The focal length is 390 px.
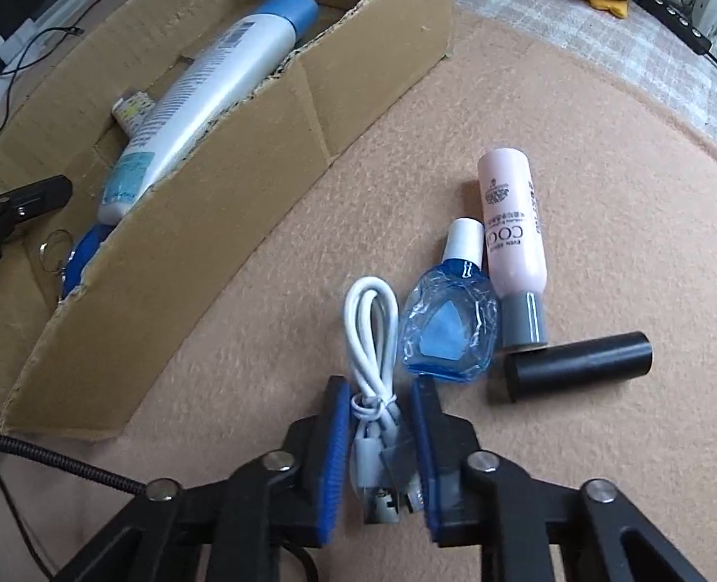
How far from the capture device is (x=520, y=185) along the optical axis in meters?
0.123

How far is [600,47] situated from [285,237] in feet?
0.710

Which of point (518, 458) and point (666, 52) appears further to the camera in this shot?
point (666, 52)

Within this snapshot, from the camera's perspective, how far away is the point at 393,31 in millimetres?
121

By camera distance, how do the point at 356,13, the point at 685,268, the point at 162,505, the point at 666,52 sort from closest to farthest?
the point at 162,505 → the point at 356,13 → the point at 685,268 → the point at 666,52

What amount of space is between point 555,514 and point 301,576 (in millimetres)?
97

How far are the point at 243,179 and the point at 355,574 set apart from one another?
13.7 centimetres

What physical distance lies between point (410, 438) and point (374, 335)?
3.5 centimetres

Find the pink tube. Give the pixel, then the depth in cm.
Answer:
(510,235), 11.9 cm

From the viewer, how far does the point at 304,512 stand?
68 mm

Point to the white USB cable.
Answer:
[372, 348]

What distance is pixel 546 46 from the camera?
6.59 inches

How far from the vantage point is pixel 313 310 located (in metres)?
0.141

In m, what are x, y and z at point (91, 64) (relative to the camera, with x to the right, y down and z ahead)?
(-0.163, -0.134, 0.162)

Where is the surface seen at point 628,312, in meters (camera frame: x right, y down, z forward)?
(0.102, 0.008, 0.121)

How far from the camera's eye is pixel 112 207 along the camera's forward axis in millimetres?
118

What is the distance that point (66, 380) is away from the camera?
0.092 metres

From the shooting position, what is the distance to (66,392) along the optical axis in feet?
0.311

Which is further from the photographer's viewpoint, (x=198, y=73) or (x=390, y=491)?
(x=198, y=73)
